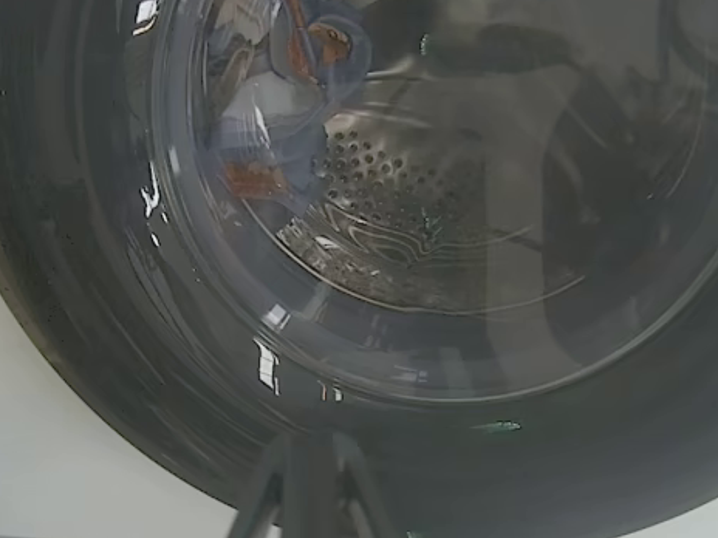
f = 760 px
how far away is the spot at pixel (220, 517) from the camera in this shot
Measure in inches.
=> 19.6in
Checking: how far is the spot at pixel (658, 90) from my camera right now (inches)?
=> 14.5in
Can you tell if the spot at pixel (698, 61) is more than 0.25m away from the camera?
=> yes
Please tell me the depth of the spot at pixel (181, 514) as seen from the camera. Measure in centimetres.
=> 50.6cm
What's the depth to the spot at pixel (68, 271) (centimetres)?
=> 37.2cm
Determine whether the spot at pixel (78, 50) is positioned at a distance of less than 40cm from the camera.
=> yes
